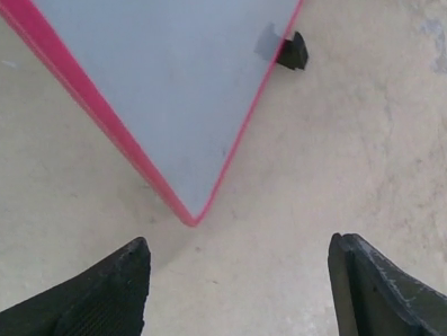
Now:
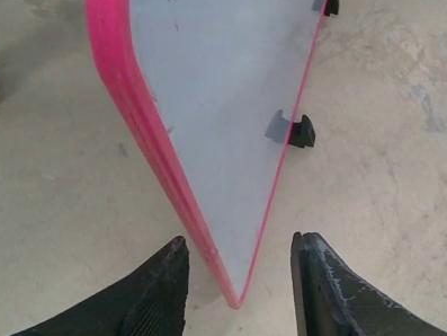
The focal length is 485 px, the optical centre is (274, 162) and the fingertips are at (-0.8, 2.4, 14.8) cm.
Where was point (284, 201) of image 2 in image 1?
[263, 124]
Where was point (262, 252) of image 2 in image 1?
[232, 173]
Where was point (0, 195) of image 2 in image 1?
out of view
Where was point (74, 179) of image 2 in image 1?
[37, 70]
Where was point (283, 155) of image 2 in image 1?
[268, 73]
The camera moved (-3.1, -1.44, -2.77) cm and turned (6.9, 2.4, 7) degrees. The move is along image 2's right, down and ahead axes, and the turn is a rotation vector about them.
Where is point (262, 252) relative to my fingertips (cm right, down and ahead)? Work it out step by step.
In image 1: (232, 173)
Lens distortion: small
Corrected for the turn = (232, 173) rotated by (-6.9, -2.4, -7) degrees = (216, 238)
Parallax in x = 216 − 262 = -46 px
Pixels from centre = 216 − 274 = -58 px
Depth = (focal length × move right − pixels from centre × move ahead) ÷ parallax = (485 × (-3.1) − (-58) × (-2.77)) ÷ (-46) = (-1503.5 − 160.66) ÷ (-46) = -1664.16 ÷ (-46) = 36.2 cm
Right of the camera = (x − centre x) × depth ÷ focal length = (262 − 274) × 36.2 ÷ 485 = -0.9 cm
Down from the camera = (y − centre y) × depth ÷ focal length = (252 − 162) × 36.2 ÷ 485 = 6.7 cm
Offset = (right, down, depth) − fingertips = (-0.9, 6.7, 36.2) − (-0.8, 2.4, 14.8) = (-0.1, 4.3, 21.4) cm
Between the fingers? no
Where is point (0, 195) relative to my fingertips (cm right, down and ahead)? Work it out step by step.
In image 1: out of view, so can't triangulate
Estimated depth ≈ 31.4 cm
Right of the camera ≈ -17.9 cm
Down from the camera ≈ 2.2 cm
Offset = (right, down, depth) − fingertips = (-17.9, 2.2, 31.4) − (-0.8, 2.4, 14.8) = (-17.1, -0.2, 16.6) cm
Between the fingers? no
